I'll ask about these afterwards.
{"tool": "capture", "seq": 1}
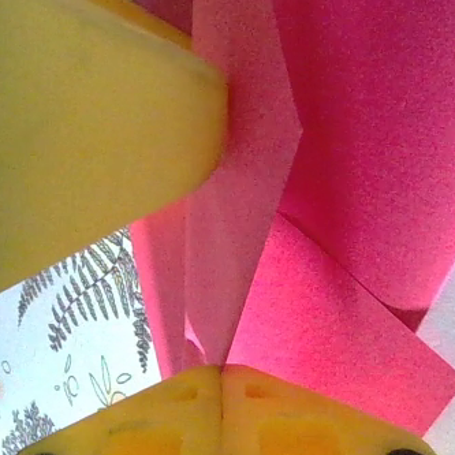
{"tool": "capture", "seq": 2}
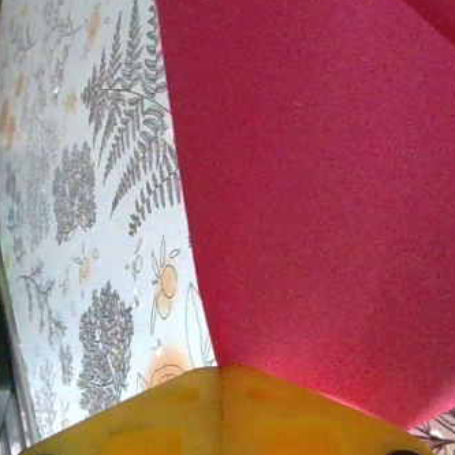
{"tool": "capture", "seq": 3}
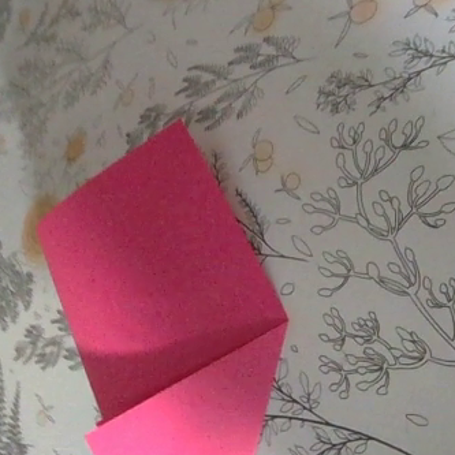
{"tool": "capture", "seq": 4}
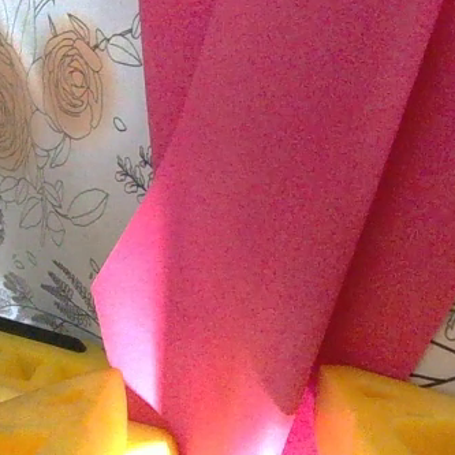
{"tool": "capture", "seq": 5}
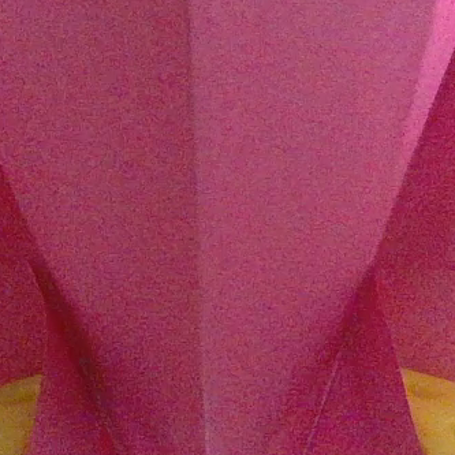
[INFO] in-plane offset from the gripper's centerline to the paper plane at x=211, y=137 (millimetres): 2 left, then 53 up
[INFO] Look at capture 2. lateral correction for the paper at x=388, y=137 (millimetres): 26 right
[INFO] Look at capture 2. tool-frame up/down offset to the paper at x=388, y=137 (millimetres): 44 up
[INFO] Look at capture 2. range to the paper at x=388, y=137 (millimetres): 84
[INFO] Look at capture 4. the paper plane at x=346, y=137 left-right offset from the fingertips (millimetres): 17 right
